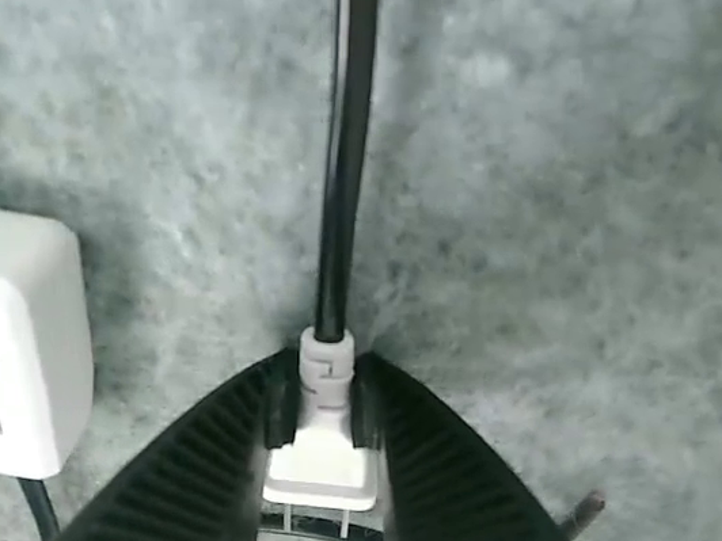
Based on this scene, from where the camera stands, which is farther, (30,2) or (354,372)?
(354,372)

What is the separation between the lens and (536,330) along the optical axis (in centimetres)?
11.0

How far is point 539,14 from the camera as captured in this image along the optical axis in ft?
0.259

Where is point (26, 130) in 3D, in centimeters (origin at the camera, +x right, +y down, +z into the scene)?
(-5.1, -2.1, 9.3)

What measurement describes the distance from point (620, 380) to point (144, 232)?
0.089m

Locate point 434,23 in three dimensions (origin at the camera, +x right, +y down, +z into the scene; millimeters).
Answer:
(10, -32, 80)

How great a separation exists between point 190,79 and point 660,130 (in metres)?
0.066

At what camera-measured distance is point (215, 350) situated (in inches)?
4.62

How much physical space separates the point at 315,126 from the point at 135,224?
3.5 cm

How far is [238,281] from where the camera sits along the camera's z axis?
0.351ft

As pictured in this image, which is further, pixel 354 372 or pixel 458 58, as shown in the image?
pixel 354 372

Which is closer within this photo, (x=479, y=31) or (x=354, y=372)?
(x=479, y=31)

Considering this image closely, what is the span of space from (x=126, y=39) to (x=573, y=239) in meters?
0.072

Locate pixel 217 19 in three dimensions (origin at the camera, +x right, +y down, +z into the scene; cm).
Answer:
(-1.9, -3.3, 8.1)

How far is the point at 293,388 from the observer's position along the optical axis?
0.110 meters

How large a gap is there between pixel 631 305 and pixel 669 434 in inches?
1.40

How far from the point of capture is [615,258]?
0.100m

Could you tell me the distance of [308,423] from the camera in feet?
0.373

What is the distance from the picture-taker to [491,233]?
9.9 cm

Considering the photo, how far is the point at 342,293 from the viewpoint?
0.100 meters

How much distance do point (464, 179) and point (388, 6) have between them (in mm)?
27
